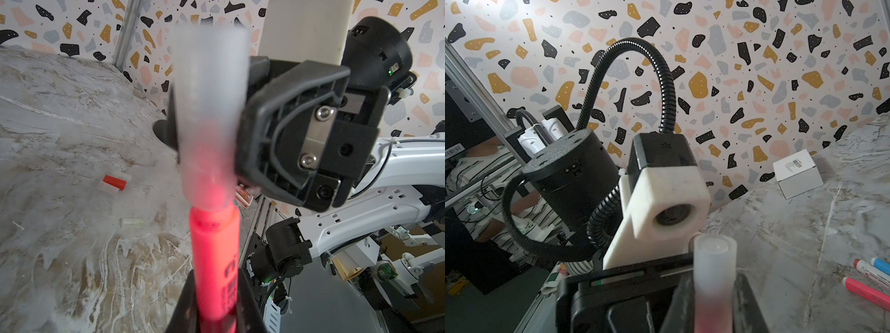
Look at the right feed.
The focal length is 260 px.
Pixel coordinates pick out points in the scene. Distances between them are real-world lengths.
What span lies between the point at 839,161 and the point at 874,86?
27.9cm

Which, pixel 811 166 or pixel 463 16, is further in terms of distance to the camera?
pixel 463 16

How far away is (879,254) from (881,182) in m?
0.16

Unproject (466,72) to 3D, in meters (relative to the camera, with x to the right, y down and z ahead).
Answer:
(-0.468, -0.215, 0.695)

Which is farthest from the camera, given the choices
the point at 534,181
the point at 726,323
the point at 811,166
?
the point at 811,166

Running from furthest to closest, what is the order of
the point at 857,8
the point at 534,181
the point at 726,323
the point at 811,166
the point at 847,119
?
the point at 847,119, the point at 857,8, the point at 811,166, the point at 534,181, the point at 726,323

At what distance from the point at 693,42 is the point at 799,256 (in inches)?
20.76

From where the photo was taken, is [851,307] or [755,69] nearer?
[851,307]

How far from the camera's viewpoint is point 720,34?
0.63 meters

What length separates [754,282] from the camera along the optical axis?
1.482ft

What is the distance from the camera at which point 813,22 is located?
590 millimetres

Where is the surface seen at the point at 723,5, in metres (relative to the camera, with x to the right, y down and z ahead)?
(0.145, -0.384, 0.608)

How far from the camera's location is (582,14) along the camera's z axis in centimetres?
65.0

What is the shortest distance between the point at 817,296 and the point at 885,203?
0.659 feet

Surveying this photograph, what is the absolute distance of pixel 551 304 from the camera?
845 mm

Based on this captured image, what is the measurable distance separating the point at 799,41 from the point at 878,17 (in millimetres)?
221

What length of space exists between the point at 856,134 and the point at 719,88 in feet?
1.25

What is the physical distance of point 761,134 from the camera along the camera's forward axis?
0.70 m

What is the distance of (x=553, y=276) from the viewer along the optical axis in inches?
37.95

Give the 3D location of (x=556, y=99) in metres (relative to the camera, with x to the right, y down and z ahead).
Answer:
(-0.279, -0.167, 0.721)

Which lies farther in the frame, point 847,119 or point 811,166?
point 847,119

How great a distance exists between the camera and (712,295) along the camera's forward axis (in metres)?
0.08

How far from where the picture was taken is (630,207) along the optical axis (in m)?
0.14
